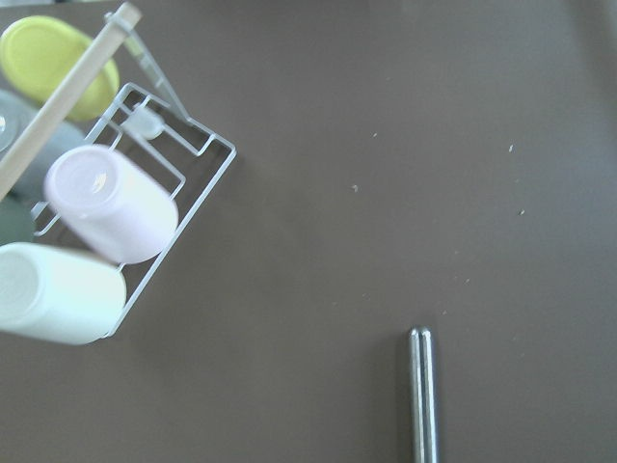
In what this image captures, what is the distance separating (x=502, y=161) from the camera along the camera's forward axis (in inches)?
18.74

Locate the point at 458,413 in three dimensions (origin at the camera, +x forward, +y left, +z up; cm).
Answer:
(43.5, -14.5, -17.4)

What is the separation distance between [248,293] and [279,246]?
2.19 inches

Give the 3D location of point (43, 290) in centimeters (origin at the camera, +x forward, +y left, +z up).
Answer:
(27.8, 16.5, -3.5)

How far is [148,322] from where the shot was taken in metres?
0.432

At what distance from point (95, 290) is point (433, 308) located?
30.7 cm

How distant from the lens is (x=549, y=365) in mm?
447

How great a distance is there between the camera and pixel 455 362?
44.2 centimetres

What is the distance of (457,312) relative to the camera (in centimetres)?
45.0

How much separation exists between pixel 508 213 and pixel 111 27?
398mm

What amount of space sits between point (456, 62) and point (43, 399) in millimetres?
538

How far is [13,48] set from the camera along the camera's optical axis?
30.6 cm

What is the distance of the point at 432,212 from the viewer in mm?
463

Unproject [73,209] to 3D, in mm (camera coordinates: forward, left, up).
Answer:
(287, 150, 16)

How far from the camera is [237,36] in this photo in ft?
1.576

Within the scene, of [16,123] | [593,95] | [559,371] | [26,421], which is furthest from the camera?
[593,95]

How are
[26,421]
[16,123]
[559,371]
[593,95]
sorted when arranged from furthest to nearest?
1. [593,95]
2. [559,371]
3. [26,421]
4. [16,123]

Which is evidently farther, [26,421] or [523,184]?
[523,184]

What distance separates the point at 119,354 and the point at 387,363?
0.844ft

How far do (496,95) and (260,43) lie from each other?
0.855 ft

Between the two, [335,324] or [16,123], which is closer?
[16,123]

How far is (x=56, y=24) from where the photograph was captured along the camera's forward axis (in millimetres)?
310
